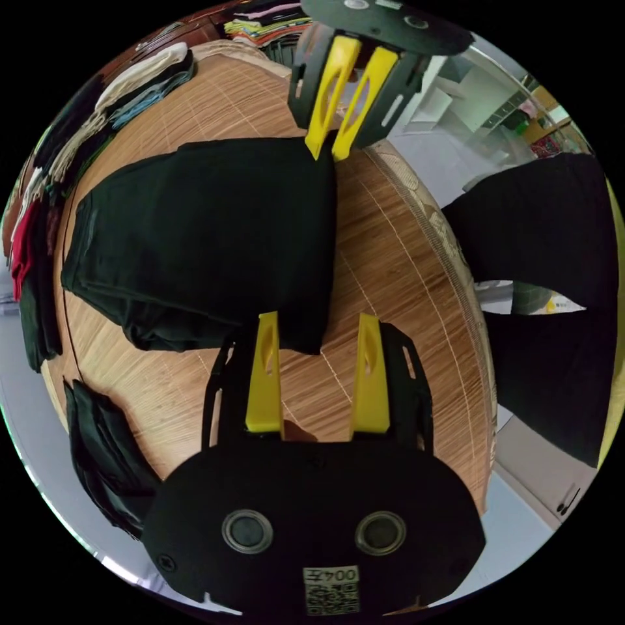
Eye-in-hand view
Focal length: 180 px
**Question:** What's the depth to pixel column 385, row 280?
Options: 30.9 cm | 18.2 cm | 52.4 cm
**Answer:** 18.2 cm

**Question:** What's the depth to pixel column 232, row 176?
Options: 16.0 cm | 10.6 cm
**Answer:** 16.0 cm

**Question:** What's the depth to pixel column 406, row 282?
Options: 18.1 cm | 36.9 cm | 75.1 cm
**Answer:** 18.1 cm

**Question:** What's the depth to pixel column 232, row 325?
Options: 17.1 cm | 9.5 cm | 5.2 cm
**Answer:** 17.1 cm

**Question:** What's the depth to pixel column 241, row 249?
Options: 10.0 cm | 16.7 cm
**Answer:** 16.7 cm

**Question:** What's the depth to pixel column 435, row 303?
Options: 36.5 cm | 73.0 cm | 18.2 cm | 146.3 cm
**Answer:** 18.2 cm

